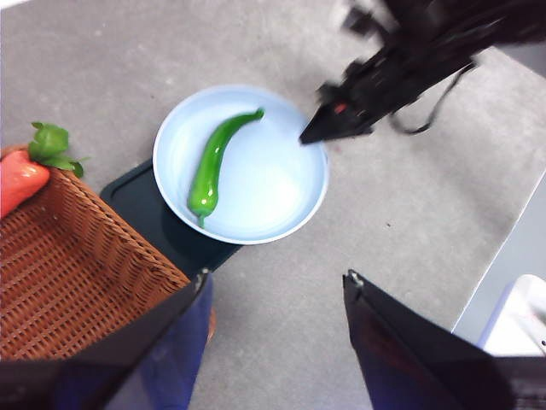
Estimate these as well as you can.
- Find the depth of the point at [300, 99]. A rough figure will do.
- The point at [300, 99] appears at a camera distance of 60 centimeters.
- Find the depth of the point at [497, 32]. A rough figure will do.
- The point at [497, 32] appears at a camera distance of 32 centimeters.
- Find the depth of the point at [66, 159]. A rough figure will do.
- The point at [66, 159] appears at a camera distance of 40 centimeters.
